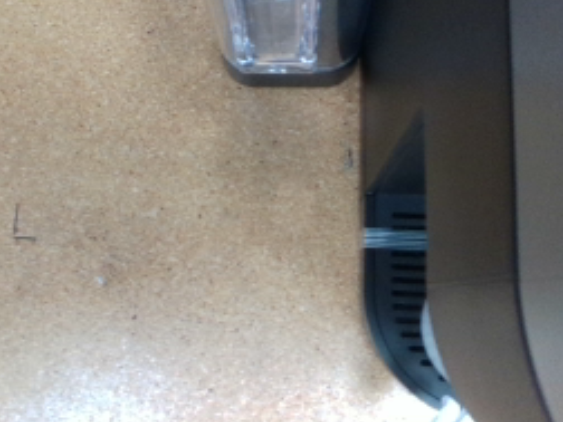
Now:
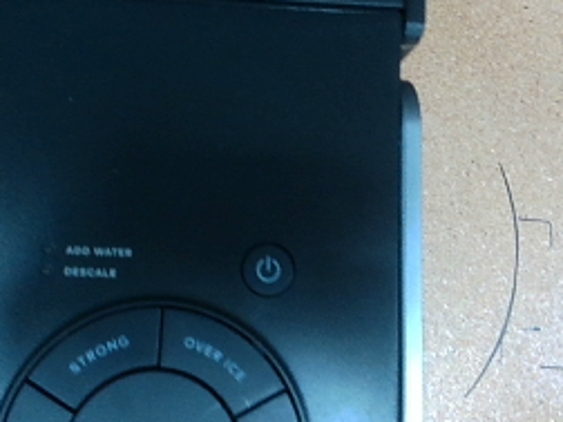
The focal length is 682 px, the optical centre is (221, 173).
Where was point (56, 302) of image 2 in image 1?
out of view
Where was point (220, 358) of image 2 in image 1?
out of view
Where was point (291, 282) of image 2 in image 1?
out of view
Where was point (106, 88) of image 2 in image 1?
out of view
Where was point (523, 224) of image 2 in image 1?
out of view
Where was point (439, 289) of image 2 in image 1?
out of view
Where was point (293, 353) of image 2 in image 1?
out of view
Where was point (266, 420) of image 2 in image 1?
out of view
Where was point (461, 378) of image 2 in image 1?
out of view
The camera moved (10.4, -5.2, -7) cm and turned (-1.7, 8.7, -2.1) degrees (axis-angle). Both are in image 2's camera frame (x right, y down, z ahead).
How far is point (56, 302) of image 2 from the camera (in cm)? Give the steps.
Match in image 1: out of view, so can't triangulate
Estimated depth ~ 15.3 cm
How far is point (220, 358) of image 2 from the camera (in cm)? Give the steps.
Match in image 1: out of view, so can't triangulate
Estimated depth ~ 15.1 cm
